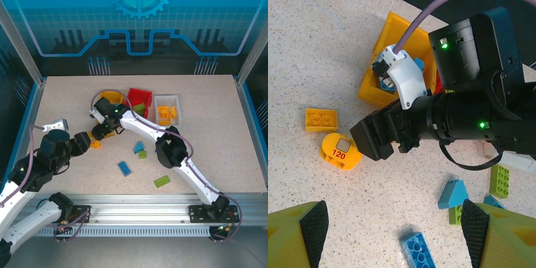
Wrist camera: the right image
What movement along the gripper's own three axes takes its tips to the blue brick at (417, 252)? Answer: Right by 3.4 centimeters, down by 23.4 centimeters, forward by 14.2 centimeters.
How far would my fingertips travel in a straight line to get to the green brick at (499, 180)? Answer: Approx. 42.0 centimeters.
what's the side-to-side gap from the fingers to the blue slope at (454, 193) Answer: Right by 10.2 centimeters.
From this vantage point, how far off is the blue slope at (454, 193)? Answer: Approx. 37.7 centimeters.
